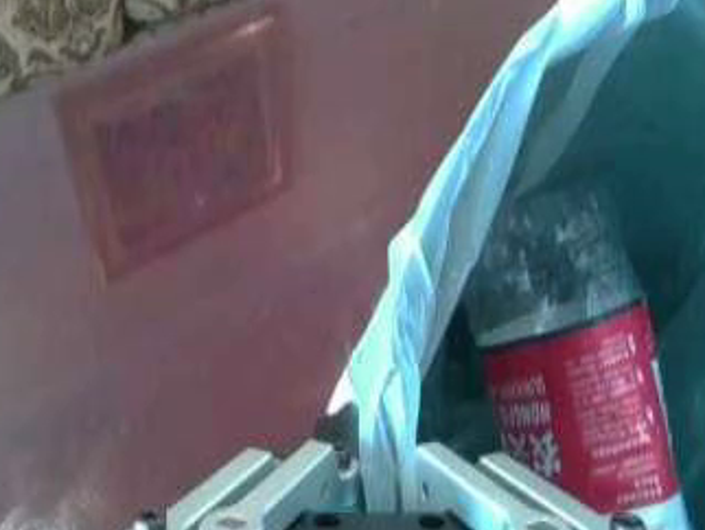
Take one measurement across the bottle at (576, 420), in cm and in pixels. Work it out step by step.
Real size ≈ 5.6 cm
Edge pixels: (502, 438), (662, 400)
Size in pixels = √((662 - 502)² + (438 - 400)²) = 164 px
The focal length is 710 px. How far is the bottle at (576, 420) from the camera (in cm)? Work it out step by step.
Distance = focal length · real size / size in pixels = 710 · 5.6 / 164 = 24.2 cm
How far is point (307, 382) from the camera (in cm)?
52.8
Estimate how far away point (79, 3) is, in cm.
110.1
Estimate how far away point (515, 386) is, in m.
0.259
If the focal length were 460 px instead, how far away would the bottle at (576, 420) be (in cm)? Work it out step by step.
Distance = focal length · real size / size in pixels = 460 · 5.6 / 164 = 15.7 cm
